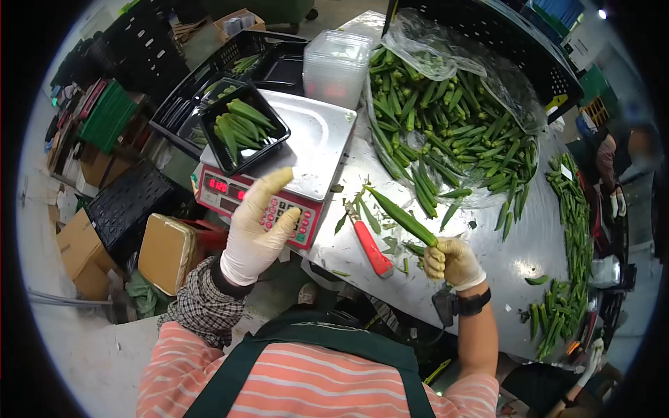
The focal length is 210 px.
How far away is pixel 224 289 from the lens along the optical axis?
0.807 ft

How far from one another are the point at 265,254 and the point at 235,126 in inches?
12.31

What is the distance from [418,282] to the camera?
1.508 feet

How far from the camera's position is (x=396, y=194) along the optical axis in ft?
1.646

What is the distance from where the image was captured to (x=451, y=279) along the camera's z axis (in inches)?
11.97

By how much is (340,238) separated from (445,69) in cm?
48.0

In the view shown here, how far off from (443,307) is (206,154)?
55.4 cm

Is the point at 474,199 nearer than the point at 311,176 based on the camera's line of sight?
No

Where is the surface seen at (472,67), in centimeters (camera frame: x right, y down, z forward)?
(35.6, -39.3, 40.4)

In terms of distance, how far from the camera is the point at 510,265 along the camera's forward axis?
18.89 inches

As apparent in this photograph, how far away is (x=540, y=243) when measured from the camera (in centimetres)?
51.6

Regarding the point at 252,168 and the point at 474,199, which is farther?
the point at 474,199

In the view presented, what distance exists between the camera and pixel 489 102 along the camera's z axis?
482mm

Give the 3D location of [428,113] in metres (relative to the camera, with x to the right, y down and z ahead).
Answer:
(0.227, -0.256, 0.488)

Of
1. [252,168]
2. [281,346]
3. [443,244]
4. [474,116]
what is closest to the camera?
[281,346]

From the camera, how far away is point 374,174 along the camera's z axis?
51.4cm

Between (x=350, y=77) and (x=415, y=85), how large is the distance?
0.551 feet

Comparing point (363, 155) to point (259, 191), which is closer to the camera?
point (259, 191)

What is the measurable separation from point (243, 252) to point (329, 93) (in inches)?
18.78

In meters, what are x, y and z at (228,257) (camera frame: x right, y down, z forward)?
(-0.127, 0.053, 0.210)

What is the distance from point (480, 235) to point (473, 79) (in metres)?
0.452

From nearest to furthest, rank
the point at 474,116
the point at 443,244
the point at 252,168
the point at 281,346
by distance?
the point at 281,346, the point at 443,244, the point at 252,168, the point at 474,116

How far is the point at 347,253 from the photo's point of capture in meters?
0.462
